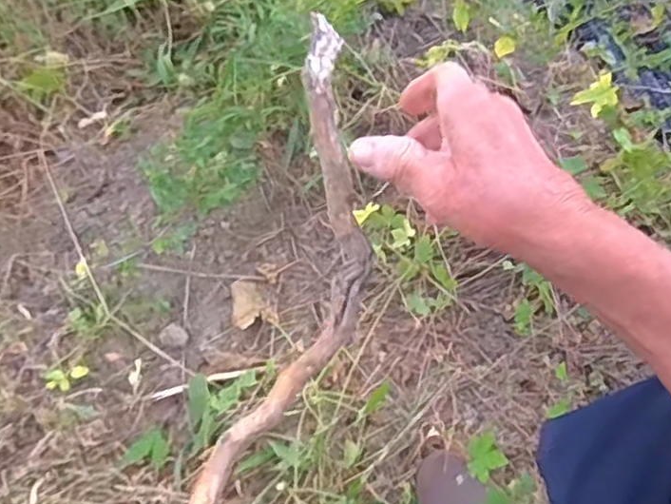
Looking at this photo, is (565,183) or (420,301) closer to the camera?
(565,183)

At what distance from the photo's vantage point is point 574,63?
115.2cm

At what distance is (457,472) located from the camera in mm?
774

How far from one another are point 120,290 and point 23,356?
0.448 ft

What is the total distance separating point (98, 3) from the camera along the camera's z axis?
1.089 m

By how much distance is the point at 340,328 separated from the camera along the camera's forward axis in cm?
44.8

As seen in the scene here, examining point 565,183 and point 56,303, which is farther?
point 56,303

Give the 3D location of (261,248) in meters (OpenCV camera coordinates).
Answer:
(-0.105, -0.009, 1.010)

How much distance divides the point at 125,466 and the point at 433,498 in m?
0.366

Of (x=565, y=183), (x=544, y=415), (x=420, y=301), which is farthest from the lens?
(x=420, y=301)

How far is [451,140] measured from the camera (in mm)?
369

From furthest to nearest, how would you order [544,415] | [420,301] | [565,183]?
[420,301]
[544,415]
[565,183]

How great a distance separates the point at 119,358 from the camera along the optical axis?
914mm

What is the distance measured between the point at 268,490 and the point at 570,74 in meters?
0.871

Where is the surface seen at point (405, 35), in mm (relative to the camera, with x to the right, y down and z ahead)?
(134, -406, 1188)

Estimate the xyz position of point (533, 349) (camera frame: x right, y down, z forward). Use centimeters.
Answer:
(28.0, 13.4, 90.4)

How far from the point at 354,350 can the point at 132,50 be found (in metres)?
0.629

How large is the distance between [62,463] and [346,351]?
36.4 cm

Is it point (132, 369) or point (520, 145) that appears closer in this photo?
point (520, 145)

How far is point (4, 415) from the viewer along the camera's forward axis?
87.5 cm

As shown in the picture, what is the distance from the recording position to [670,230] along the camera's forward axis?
846 mm

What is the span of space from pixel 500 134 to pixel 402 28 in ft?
2.958

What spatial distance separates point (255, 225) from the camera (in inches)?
40.51
